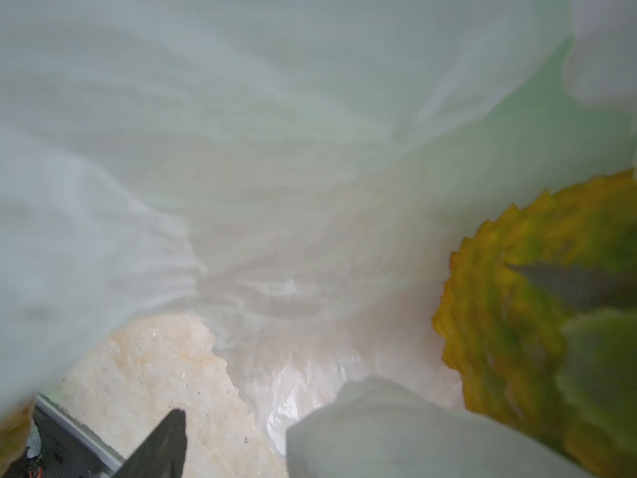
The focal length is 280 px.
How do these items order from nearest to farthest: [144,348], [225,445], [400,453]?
[400,453] → [225,445] → [144,348]

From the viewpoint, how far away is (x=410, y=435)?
0.070 meters

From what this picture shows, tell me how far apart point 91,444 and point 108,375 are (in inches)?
2.39

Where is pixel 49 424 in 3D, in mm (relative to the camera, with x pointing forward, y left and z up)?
(240, 266, -171)

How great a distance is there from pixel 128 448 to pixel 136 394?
1.82 inches

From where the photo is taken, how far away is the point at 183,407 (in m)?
0.214

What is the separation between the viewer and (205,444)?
0.680 ft

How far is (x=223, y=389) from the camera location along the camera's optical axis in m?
0.208

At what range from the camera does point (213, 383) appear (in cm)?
21.0

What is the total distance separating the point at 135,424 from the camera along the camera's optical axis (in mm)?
224

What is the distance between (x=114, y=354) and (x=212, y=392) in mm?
110

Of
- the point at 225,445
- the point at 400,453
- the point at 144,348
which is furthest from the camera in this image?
the point at 144,348

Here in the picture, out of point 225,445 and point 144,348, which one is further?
point 144,348

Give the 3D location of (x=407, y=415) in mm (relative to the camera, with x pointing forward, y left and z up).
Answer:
(76, -23, -44)

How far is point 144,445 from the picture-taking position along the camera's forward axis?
0.067m

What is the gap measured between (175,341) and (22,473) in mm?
200

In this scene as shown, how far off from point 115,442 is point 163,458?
0.245m

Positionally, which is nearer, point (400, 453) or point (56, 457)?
point (400, 453)

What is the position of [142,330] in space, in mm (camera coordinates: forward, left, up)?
(231, 157, -76)

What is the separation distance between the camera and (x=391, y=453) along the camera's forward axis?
0.066m

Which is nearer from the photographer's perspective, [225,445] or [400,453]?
[400,453]

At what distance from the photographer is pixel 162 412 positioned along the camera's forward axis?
219mm

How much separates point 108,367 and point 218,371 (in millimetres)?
121
